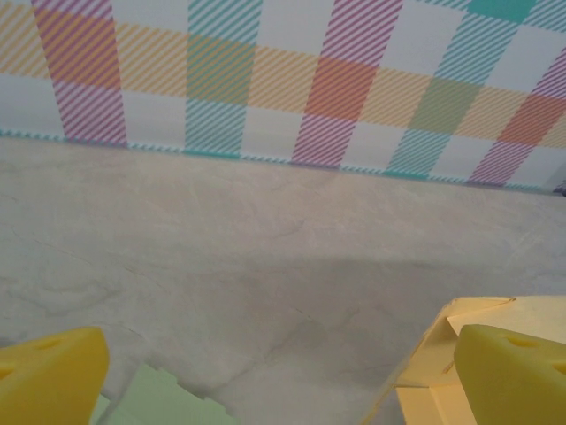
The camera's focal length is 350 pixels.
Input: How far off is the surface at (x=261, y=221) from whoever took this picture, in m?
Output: 0.462 meters.
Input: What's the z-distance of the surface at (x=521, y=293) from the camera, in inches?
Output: 18.3 inches.
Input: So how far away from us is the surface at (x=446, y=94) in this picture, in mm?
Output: 531 millimeters.
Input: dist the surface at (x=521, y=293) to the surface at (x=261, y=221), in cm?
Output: 36.4 centimeters.
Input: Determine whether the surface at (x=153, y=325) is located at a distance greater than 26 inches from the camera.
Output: Nope.
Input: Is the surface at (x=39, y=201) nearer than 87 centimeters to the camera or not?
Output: Yep.
